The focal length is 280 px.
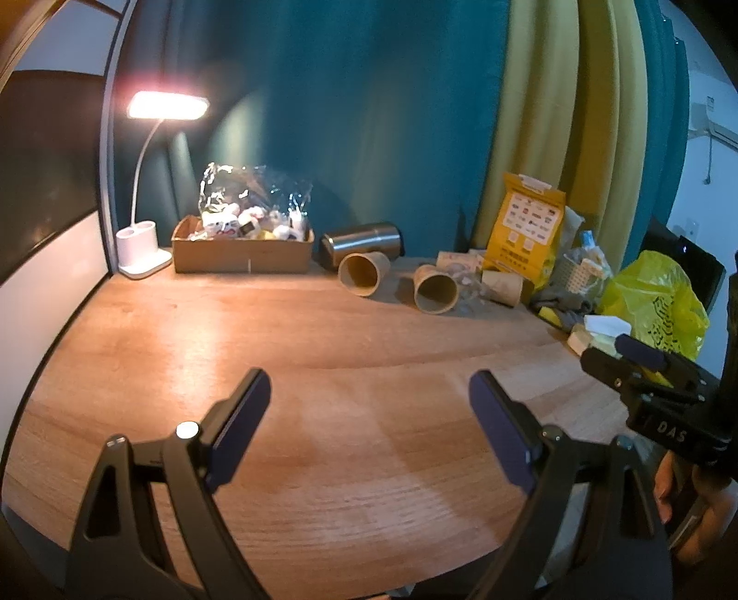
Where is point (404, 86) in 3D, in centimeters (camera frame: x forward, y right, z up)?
(45.1, 7.6, 43.8)

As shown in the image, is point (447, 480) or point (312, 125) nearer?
point (447, 480)

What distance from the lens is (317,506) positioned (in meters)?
0.176

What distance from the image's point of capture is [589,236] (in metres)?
0.499

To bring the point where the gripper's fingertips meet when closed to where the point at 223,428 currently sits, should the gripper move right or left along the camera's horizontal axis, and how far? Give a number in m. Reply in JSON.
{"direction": "left", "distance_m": 0.045}

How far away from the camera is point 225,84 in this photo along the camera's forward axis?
0.344 m

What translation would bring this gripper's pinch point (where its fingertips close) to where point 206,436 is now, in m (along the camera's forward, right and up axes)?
(-0.062, -0.048, -0.006)

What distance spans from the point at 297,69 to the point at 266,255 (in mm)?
357

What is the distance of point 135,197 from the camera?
359 millimetres

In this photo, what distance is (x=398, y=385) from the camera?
12.28 inches

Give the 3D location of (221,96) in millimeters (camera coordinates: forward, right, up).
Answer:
(355, -260, 364)

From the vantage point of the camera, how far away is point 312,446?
22.6cm

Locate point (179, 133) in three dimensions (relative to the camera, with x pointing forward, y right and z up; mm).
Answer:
(347, -329, 294)

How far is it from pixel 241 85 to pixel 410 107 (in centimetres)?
33.8

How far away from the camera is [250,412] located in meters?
0.092

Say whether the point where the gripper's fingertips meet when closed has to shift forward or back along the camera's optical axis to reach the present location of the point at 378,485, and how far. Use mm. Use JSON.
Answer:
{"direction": "forward", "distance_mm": 72}

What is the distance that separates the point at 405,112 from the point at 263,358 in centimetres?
52.7

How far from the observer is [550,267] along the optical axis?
539 mm

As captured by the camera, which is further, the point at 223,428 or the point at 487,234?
the point at 487,234

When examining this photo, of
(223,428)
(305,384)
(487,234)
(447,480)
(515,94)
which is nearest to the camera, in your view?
(223,428)

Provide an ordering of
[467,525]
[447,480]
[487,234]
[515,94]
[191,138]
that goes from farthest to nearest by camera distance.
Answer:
1. [487,234]
2. [515,94]
3. [191,138]
4. [447,480]
5. [467,525]

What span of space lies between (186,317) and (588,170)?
98.5cm

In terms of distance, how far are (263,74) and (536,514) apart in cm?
60.0

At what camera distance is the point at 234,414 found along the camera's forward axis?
82 mm

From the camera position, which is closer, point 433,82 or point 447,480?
point 447,480

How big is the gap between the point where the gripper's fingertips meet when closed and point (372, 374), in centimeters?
19.6

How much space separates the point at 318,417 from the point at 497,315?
38.4 centimetres
